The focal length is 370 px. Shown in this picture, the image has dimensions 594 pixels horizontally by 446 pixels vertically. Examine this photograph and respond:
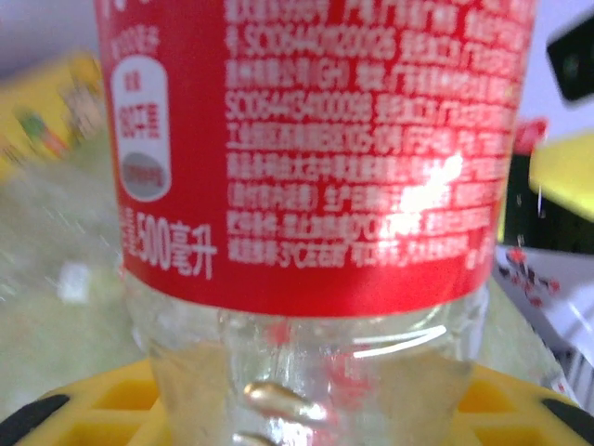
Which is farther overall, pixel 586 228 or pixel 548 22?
pixel 548 22

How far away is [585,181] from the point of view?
0.122 meters

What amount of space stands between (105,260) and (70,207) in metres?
0.065

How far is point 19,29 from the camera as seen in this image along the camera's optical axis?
0.367 metres

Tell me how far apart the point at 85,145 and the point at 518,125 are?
63.5 centimetres

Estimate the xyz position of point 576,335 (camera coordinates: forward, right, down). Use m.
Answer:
(0.646, 0.501, 0.202)

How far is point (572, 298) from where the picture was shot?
631 mm

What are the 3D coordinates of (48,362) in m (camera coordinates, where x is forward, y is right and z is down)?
(0.289, -0.199, 0.112)

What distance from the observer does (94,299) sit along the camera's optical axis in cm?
32.6

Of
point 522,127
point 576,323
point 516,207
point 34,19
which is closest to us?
point 516,207

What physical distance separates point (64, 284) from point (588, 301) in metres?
0.762

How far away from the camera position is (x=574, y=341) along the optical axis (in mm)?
653

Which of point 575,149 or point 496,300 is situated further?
point 496,300

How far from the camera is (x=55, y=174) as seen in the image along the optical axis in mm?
362

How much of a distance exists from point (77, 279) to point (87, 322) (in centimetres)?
4.6

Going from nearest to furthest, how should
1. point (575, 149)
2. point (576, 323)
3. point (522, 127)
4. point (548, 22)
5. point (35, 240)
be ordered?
point (575, 149) < point (35, 240) < point (548, 22) < point (522, 127) < point (576, 323)

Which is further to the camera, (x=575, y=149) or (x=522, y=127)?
(x=522, y=127)

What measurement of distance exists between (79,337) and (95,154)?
7.66 inches

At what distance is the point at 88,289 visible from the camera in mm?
328

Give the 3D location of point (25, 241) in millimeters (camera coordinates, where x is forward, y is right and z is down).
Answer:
(322, -242, 16)

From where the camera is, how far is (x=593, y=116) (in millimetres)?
532

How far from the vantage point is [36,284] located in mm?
310

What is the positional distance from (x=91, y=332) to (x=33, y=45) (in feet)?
1.022
